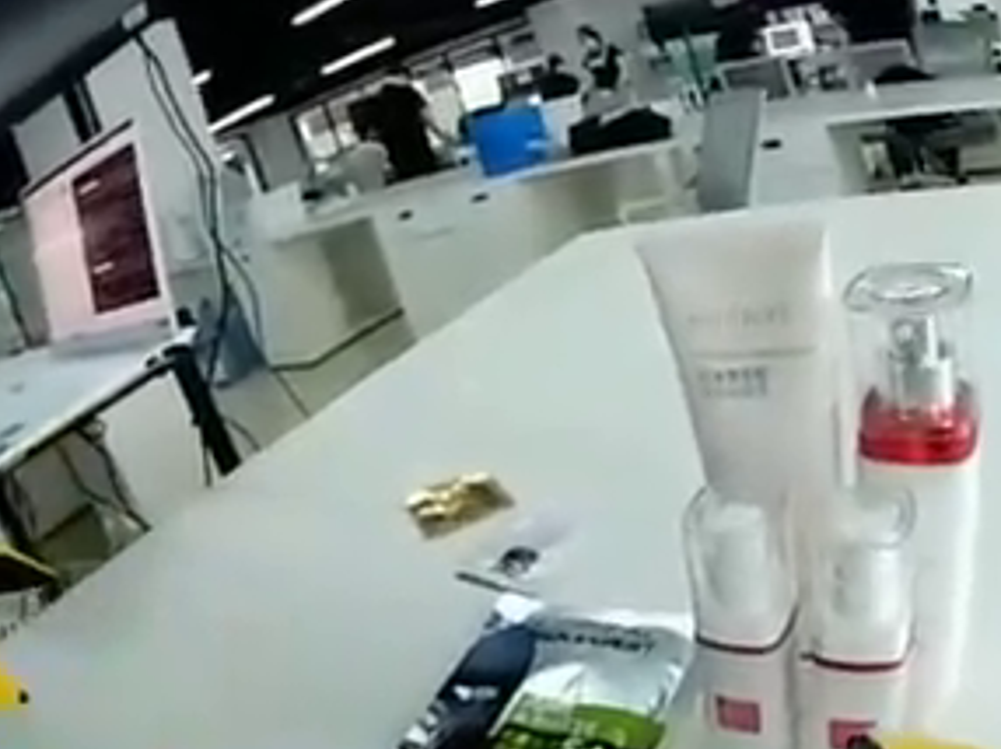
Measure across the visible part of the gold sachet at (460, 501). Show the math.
Actual size ≈ 6.6 cm
Opposite edges: (412, 518), (501, 488)
Apparent size = √((501 − 412)² + (518 − 488)²) = 94 px
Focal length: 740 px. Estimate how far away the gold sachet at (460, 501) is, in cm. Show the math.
Depth = focal length × actual size / apparent size = 740 × 6.6 / 94 = 52.0 cm
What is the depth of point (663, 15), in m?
4.546
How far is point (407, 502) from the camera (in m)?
0.537
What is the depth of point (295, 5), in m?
4.680
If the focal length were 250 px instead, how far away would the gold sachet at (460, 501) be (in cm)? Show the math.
Depth = focal length × actual size / apparent size = 250 × 6.6 / 94 = 17.6 cm
